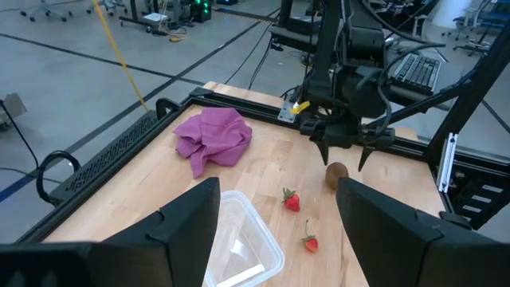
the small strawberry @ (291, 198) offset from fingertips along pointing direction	0.37 m
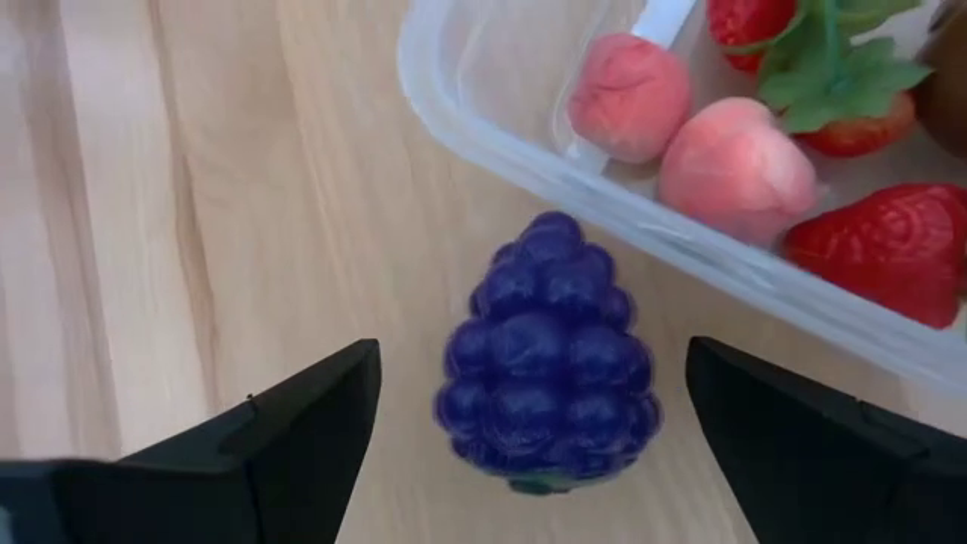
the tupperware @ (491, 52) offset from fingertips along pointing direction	0.07 m
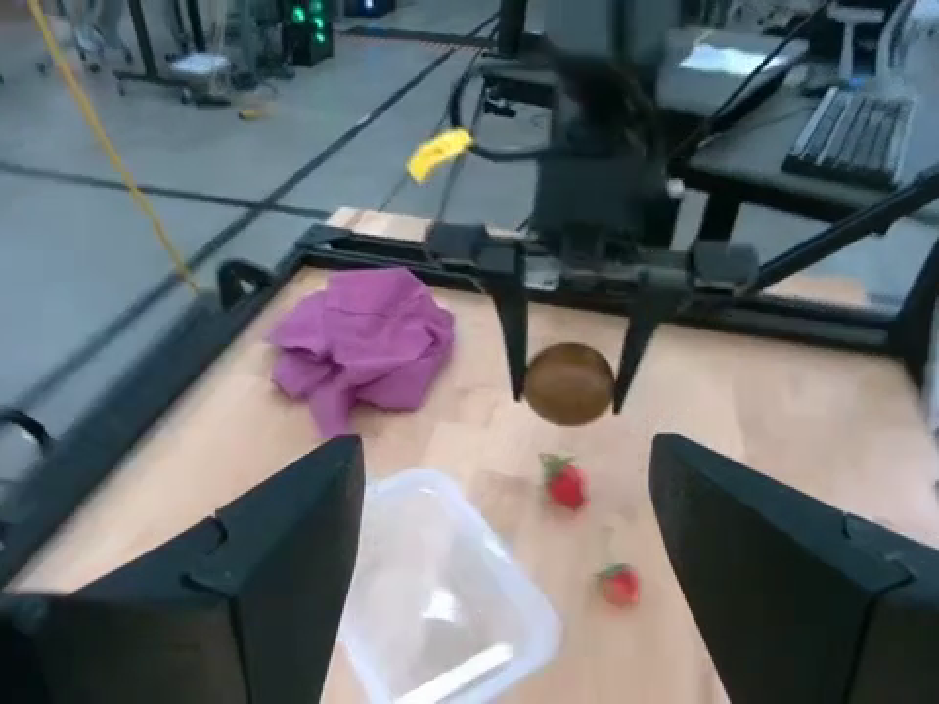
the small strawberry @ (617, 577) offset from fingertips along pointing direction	0.28 m
